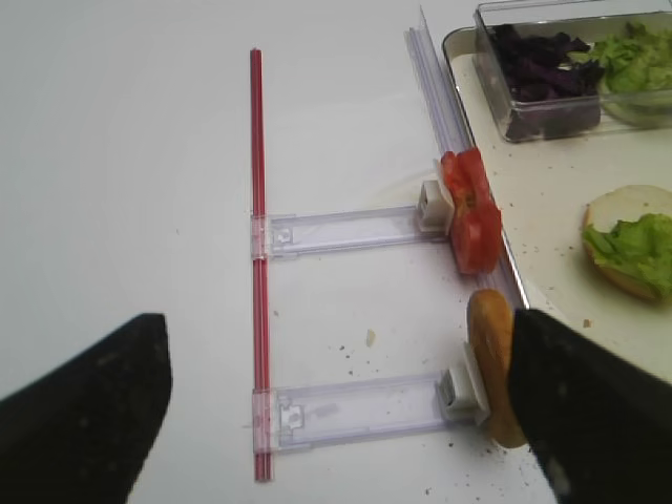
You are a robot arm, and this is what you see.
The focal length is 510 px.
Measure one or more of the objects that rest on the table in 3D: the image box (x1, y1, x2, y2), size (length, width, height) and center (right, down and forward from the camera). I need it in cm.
1. clear plastic rail: [253, 343, 489, 454], [13.9, 3.8, 4.8], [1.5, 9.2, 32.3] cm

